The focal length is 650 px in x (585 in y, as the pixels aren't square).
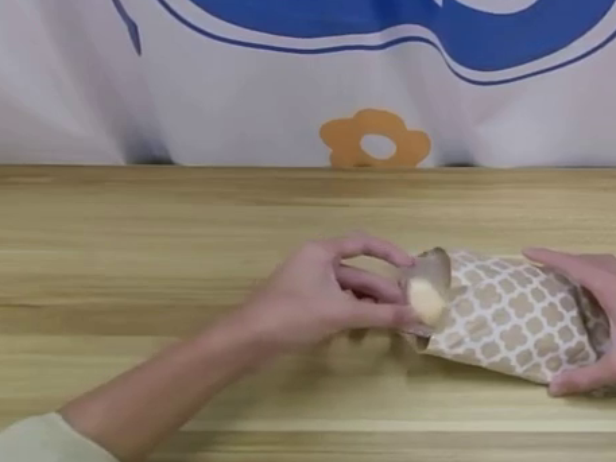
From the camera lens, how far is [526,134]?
595 millimetres

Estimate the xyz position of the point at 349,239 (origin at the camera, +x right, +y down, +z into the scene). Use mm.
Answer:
(29, 7, 454)

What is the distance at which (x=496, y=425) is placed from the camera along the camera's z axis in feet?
1.42

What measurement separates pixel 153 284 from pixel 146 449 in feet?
0.70

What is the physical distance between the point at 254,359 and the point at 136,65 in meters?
0.34

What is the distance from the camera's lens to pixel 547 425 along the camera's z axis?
425mm

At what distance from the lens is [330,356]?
1.624 ft

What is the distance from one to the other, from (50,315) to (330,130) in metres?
0.28

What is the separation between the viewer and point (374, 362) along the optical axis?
1.591ft

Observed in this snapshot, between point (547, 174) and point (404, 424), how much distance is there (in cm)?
31.4

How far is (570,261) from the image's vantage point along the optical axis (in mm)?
444

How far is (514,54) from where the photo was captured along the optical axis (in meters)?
0.50

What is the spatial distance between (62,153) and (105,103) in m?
0.08

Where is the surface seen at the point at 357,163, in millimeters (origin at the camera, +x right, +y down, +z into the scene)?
(49, -74, 646)

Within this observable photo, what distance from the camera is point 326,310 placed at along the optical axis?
16.22 inches

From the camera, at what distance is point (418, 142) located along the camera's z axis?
61.3 centimetres

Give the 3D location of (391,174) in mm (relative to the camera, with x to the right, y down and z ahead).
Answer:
(80, -62, 632)
